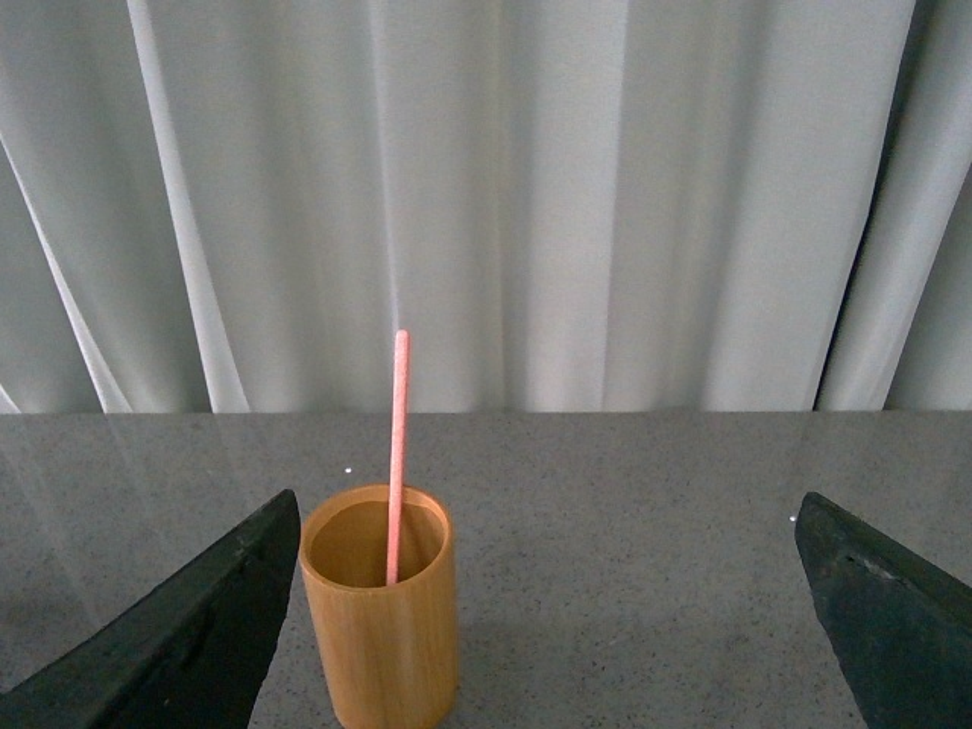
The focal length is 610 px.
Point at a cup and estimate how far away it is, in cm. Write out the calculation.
Position in the image: (386, 637)
Opposite edges: (311, 610), (455, 604)
Span in the image = sqrt((455 - 311)^2 + (610 - 604)^2) = 144 px
Physical span ≈ 7.5 cm
Depth = focal length * physical span / span in the image = 610 * 7.5 / 144 = 31.8 cm
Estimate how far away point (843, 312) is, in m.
0.611
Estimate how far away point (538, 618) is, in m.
0.421
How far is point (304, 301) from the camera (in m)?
0.612
